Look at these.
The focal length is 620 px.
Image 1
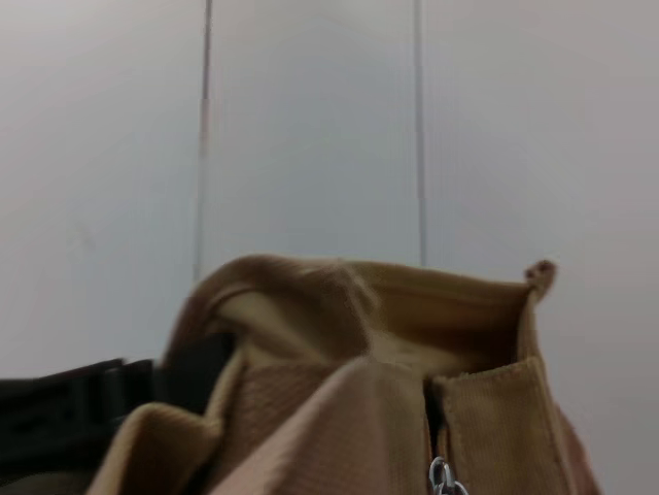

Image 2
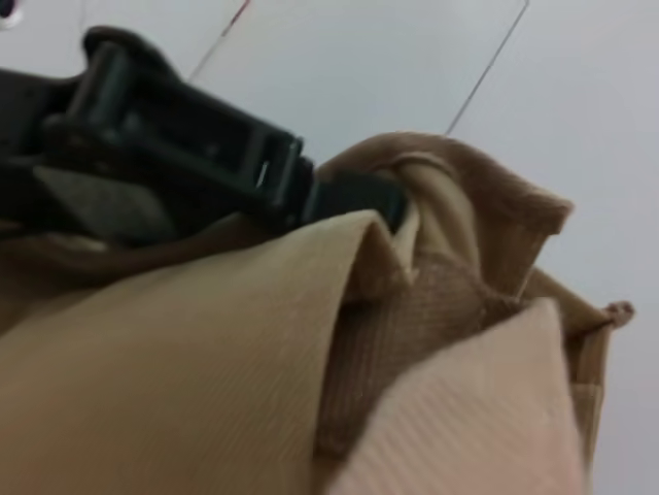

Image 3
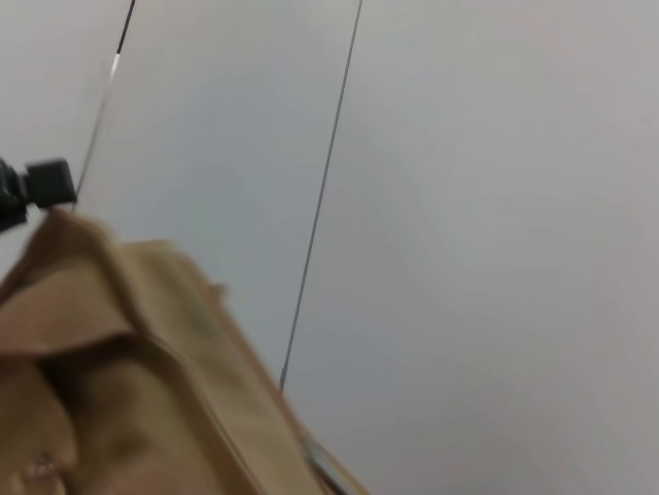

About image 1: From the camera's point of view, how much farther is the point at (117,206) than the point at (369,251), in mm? 180
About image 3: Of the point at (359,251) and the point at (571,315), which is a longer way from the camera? point at (359,251)
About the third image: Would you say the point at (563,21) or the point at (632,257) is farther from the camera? point at (563,21)
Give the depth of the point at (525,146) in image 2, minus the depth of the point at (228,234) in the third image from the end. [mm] -229
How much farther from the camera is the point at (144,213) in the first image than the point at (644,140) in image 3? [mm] 358
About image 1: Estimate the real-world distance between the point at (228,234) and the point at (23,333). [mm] 273
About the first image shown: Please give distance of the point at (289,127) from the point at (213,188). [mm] 161
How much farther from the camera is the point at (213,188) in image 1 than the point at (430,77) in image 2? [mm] 179
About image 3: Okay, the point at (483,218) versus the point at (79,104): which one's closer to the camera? point at (483,218)
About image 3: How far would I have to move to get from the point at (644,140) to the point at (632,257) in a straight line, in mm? 98
